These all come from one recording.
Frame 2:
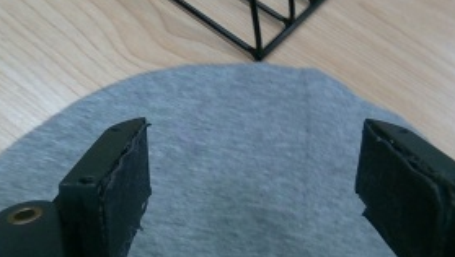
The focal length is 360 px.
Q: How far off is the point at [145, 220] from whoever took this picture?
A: 0.135 m.
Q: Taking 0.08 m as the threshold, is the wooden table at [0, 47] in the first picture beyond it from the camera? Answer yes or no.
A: yes
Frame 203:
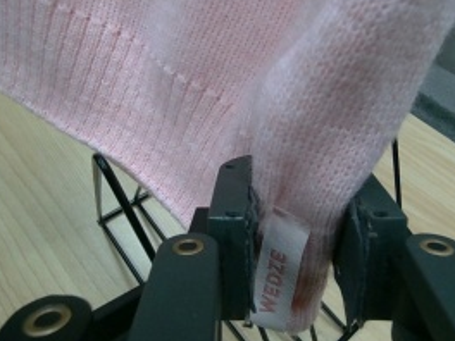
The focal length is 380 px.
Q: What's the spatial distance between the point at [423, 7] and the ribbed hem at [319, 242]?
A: I'd say 0.053 m.
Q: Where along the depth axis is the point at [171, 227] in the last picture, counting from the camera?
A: The depth is 0.311 m.
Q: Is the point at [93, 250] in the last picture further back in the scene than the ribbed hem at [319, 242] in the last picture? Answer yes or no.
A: yes
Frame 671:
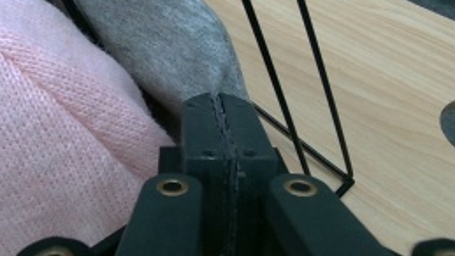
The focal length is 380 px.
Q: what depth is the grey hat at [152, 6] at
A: That's 0.090 m.
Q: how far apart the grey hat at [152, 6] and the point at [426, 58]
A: approx 0.274 m
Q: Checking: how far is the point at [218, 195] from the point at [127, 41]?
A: They're about 0.046 m apart.
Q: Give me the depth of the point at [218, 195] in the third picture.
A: Its depth is about 0.078 m.
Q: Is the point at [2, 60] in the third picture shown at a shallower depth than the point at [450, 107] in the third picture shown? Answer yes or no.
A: yes
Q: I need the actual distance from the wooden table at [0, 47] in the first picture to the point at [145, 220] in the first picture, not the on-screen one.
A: Close to 0.112 m.
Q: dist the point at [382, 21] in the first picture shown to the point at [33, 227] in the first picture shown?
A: It's about 0.225 m.
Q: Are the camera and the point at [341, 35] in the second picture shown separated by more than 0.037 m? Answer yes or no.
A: yes
